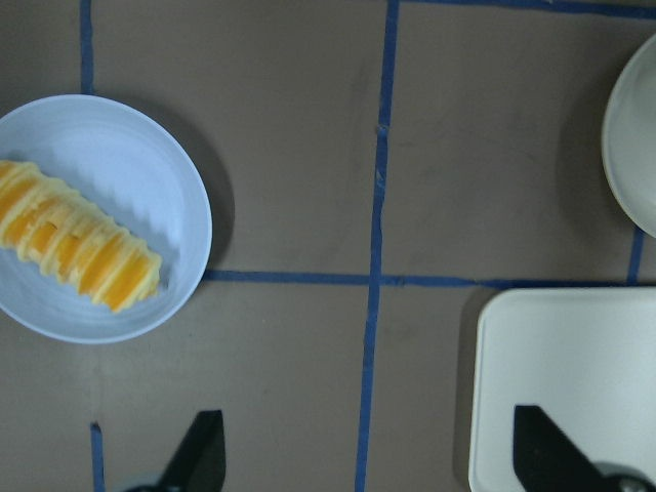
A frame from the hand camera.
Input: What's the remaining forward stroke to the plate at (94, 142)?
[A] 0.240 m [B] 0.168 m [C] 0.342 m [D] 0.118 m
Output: A
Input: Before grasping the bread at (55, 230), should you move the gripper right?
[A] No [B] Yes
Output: A
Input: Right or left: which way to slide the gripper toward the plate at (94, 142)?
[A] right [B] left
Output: B
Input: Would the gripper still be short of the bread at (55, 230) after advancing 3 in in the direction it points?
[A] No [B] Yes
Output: B
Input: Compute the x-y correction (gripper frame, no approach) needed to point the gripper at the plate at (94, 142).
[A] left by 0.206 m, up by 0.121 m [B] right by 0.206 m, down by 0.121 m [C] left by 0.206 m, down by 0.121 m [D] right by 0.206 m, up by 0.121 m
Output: A
